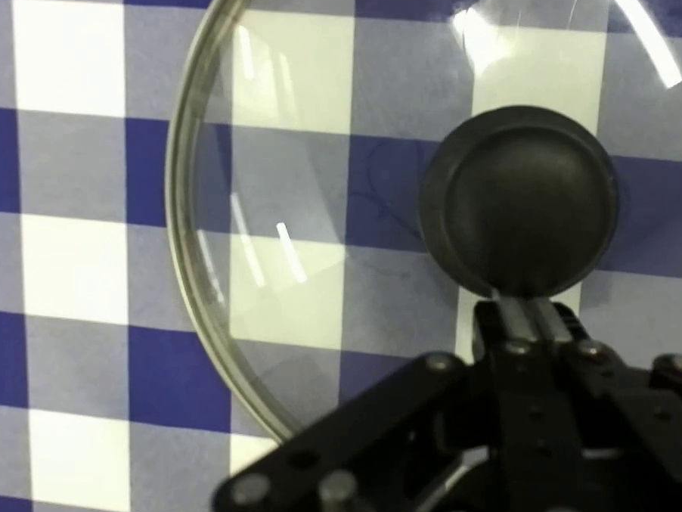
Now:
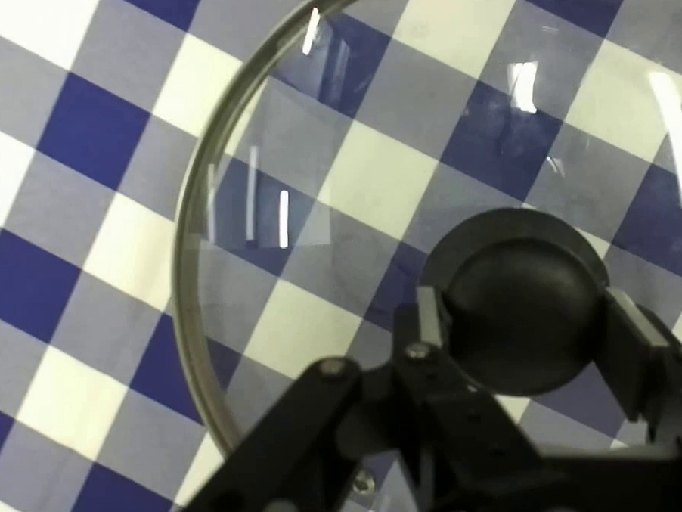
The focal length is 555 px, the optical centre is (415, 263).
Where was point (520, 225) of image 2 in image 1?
moved
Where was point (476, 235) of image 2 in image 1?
moved
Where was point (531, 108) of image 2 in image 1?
out of view
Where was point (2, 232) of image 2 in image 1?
[345, 355]
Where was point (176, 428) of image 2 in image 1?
hidden
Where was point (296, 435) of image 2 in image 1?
on the gripper
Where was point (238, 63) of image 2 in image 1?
[559, 36]
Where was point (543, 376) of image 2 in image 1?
moved
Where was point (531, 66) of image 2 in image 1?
out of view
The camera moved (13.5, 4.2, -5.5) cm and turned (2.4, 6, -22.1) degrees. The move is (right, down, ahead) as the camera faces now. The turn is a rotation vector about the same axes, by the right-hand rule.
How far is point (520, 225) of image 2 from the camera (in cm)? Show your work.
In image 1: it moved, so can't triangulate
Depth ≈ 17.3 cm
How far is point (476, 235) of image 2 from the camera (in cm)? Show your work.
In image 1: it moved, so can't triangulate
Depth ≈ 17.3 cm
